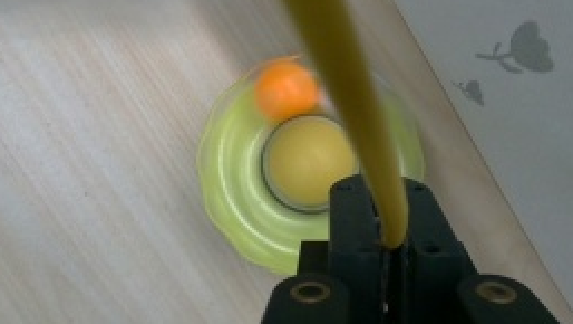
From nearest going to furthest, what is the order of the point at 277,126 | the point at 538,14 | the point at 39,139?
the point at 538,14 < the point at 277,126 < the point at 39,139

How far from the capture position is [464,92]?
215mm

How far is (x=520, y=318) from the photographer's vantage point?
6.4cm

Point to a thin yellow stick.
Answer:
(326, 52)

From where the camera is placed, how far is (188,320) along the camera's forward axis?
22.7 cm

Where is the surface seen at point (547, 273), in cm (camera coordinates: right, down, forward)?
(13.7, 5.8, 23.9)

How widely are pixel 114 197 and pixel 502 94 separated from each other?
0.17 metres

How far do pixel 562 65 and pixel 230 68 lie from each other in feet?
0.47

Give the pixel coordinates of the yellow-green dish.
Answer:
(235, 191)

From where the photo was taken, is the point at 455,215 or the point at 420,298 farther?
the point at 455,215

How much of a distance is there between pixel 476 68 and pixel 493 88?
0.01 metres

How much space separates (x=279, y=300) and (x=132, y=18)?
19.4cm

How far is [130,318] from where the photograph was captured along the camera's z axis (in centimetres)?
22.6

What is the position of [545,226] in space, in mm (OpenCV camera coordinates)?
(120, 30, 213)

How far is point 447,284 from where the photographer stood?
0.254 feet

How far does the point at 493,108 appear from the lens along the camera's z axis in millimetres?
199

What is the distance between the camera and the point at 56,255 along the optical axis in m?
0.23

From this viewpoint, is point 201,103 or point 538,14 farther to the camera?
point 201,103

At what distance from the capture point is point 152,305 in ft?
0.74
